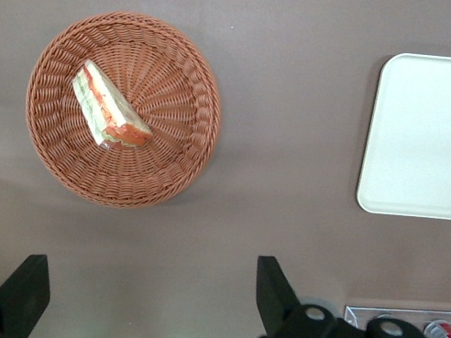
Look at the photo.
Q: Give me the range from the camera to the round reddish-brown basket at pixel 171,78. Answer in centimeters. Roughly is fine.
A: 56
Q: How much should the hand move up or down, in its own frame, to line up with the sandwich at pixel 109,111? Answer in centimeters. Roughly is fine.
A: up by 5
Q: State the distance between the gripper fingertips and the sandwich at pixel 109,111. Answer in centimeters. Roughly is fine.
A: 34
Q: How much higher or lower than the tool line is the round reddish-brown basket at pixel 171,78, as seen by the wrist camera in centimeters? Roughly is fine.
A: up by 9
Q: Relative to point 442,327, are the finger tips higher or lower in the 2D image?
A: higher
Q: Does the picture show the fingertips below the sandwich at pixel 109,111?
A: yes
